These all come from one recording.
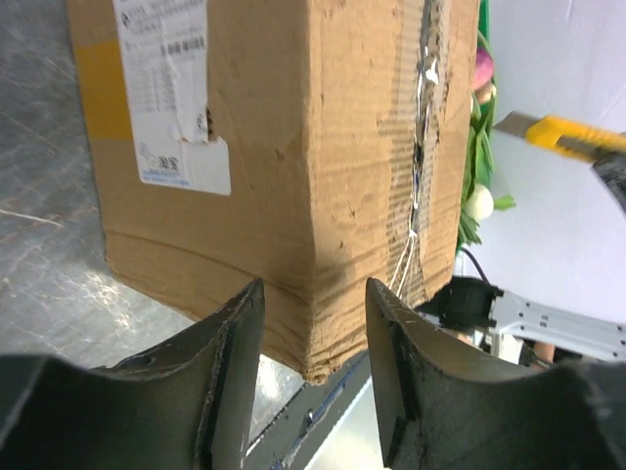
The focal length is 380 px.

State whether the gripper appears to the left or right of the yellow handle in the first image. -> Left
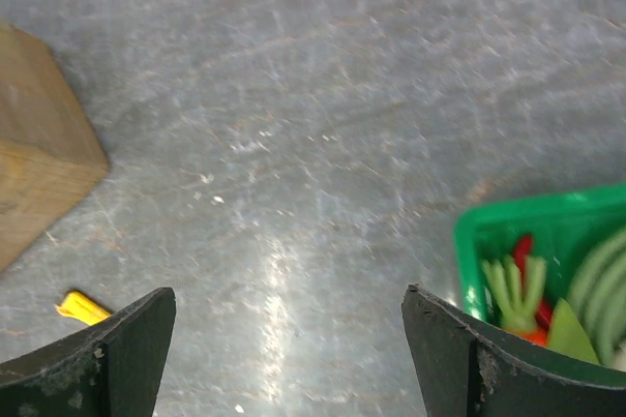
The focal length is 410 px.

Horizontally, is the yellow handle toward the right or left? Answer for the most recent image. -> Left
